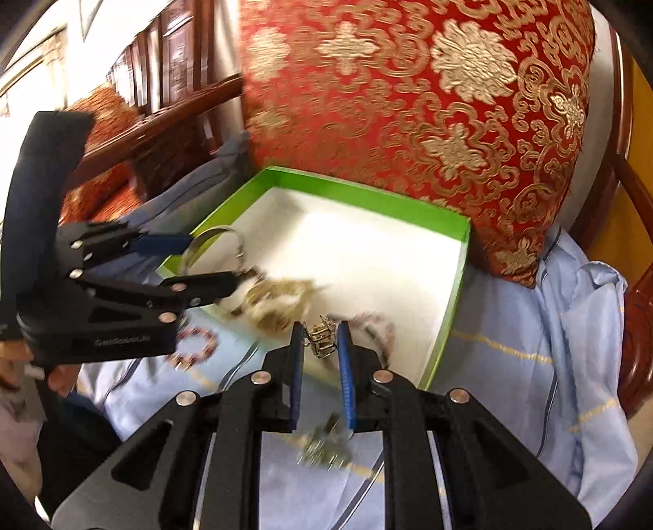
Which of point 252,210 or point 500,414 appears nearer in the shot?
point 500,414

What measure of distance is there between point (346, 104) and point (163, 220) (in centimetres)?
27.9

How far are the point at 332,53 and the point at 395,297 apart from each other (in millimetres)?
268

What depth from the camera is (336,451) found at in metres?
0.176

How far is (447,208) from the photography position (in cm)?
24.3

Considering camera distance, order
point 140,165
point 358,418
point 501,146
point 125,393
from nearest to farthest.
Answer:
1. point 358,418
2. point 501,146
3. point 125,393
4. point 140,165

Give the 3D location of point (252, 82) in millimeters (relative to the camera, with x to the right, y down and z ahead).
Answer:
(-93, -242, 257)

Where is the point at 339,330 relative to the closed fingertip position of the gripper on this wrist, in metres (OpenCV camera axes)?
(0.007, -0.006, -0.013)

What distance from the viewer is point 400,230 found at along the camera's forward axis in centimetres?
29.8

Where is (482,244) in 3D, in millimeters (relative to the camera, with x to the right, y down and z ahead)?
(181, -25, 243)

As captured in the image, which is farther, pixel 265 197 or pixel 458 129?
pixel 265 197

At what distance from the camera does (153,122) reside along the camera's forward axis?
9.86 inches

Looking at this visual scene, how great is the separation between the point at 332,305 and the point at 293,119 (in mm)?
225

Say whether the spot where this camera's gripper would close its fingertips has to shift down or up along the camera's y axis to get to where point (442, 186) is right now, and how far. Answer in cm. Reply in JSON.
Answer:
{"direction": "up", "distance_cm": 11.7}

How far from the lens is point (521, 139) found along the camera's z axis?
14.6 centimetres

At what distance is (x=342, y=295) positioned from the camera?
0.908 ft

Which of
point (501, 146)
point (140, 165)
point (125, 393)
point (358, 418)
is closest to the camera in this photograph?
point (358, 418)

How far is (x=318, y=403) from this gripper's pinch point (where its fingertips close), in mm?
119

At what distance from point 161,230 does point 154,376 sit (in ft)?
0.643

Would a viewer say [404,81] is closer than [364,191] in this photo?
Yes

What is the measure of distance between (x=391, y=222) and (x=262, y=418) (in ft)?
0.893

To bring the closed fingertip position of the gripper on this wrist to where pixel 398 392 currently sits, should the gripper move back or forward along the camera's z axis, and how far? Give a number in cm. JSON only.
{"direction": "back", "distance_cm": 5.7}

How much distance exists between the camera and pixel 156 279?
30.9 cm

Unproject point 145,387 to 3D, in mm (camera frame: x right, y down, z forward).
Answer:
(-202, 138, 209)

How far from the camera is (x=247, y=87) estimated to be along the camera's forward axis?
27.1cm

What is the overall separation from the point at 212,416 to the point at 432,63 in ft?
0.883

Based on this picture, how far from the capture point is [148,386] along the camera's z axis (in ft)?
0.690
